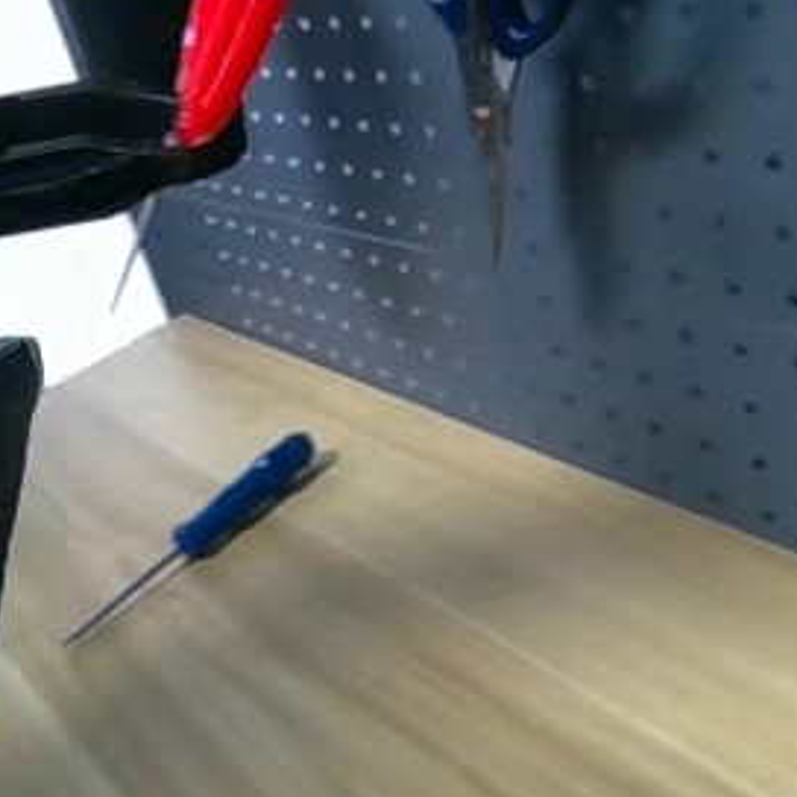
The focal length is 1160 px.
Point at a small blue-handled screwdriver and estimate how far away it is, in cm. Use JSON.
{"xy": [294, 464], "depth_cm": 57.6}
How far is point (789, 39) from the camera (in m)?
0.326
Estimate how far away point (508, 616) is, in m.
0.456
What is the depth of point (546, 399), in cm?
51.1
